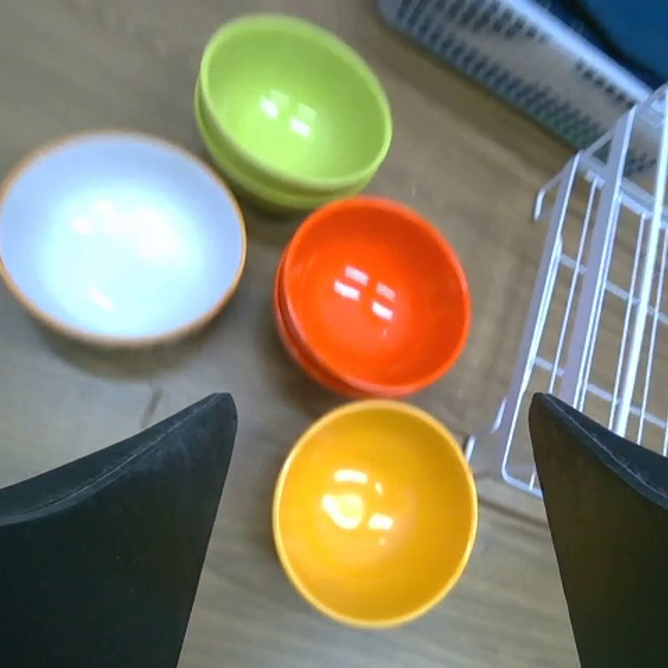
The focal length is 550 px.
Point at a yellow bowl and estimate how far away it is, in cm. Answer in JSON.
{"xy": [375, 511], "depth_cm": 31.1}
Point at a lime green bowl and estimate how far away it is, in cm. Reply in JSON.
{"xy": [294, 103], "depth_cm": 33.9}
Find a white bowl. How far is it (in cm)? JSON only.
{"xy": [117, 235], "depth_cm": 28.7}
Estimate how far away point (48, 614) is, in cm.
7.3
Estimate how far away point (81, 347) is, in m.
0.290
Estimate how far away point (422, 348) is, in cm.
31.9
